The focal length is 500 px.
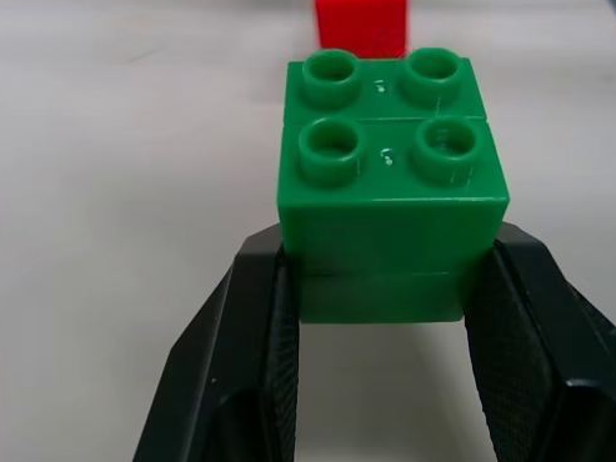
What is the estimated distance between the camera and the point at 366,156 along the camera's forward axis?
0.077 meters

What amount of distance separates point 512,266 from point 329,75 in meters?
0.047

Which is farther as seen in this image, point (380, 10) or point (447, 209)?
point (380, 10)

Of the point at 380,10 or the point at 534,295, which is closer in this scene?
the point at 534,295

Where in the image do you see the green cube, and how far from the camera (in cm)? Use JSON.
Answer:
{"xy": [385, 189], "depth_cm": 7.3}

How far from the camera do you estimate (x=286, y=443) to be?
0.229 ft

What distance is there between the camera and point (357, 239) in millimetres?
77

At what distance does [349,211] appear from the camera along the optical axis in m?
0.073

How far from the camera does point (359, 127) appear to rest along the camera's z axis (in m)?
0.077

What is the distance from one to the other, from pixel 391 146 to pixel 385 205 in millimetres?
12

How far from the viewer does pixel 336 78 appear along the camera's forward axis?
0.295 feet

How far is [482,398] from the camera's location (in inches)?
3.17

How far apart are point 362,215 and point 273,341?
2.3cm

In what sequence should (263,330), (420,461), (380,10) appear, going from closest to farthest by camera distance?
(263,330) → (420,461) → (380,10)

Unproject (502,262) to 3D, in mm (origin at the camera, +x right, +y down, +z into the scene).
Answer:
(30, 5, 75)

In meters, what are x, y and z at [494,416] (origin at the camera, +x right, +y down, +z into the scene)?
(0.029, 0.029, 0.075)

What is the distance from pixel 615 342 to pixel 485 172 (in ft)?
0.095

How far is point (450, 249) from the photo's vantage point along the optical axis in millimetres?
78

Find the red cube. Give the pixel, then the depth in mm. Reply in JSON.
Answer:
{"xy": [360, 1], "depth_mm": 156}
